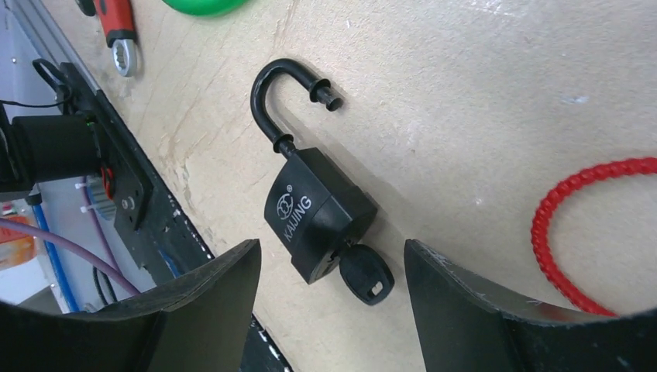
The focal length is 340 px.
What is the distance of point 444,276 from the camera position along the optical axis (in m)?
0.097

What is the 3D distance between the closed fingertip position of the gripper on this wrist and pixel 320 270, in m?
0.026

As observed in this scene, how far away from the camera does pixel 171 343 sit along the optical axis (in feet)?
0.217

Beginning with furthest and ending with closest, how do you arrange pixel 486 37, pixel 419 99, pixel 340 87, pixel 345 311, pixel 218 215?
1. pixel 218 215
2. pixel 345 311
3. pixel 340 87
4. pixel 419 99
5. pixel 486 37

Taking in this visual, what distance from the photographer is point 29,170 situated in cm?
29.3

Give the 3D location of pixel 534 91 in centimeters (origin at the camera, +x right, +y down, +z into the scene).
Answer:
(7.1, -3.5, 11.7)

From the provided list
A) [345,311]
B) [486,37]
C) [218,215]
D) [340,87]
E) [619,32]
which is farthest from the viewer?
[218,215]

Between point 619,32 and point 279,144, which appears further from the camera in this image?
point 279,144

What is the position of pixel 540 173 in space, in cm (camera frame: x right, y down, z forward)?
(7.5, -0.6, 12.2)

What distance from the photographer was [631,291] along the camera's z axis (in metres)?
0.113

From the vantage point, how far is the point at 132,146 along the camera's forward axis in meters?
0.322

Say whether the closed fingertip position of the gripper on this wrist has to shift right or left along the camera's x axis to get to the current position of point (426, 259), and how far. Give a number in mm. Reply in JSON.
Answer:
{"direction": "right", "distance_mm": 33}

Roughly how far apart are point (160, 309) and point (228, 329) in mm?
41

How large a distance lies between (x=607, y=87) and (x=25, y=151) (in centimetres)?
40.2

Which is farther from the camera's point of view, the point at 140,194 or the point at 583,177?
the point at 140,194

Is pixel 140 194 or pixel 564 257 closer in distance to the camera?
pixel 564 257

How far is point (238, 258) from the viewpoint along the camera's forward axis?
0.366 feet

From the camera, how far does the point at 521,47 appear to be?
11.7 centimetres

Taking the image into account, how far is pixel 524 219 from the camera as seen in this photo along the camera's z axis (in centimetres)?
12.9

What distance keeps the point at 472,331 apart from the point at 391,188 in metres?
0.095

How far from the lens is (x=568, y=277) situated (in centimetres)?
12.3

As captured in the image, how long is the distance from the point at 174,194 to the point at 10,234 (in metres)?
0.564

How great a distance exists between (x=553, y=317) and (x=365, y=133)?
115mm

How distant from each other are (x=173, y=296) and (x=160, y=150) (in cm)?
25.2

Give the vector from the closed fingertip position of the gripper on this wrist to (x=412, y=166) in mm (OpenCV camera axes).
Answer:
(37, -37, 4)

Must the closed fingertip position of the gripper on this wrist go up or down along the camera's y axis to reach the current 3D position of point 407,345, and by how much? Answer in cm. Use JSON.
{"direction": "down", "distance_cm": 5.5}

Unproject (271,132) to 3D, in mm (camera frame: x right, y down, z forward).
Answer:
(-34, -31, 181)
